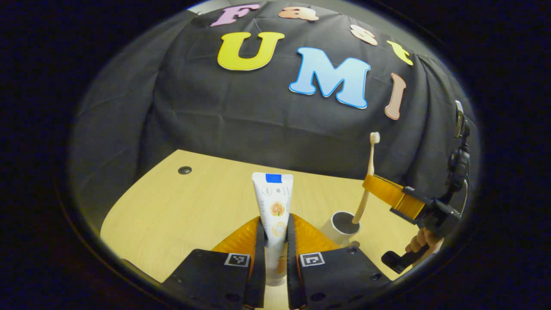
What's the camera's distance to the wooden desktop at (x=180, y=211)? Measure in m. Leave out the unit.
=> 0.307
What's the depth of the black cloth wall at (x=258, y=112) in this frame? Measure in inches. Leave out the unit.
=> 26.2
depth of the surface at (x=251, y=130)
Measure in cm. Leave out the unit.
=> 70.9
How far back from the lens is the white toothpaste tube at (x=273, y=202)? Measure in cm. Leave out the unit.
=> 10.8
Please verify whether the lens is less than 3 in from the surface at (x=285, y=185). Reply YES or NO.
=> NO.
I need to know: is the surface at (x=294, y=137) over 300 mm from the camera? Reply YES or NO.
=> YES.
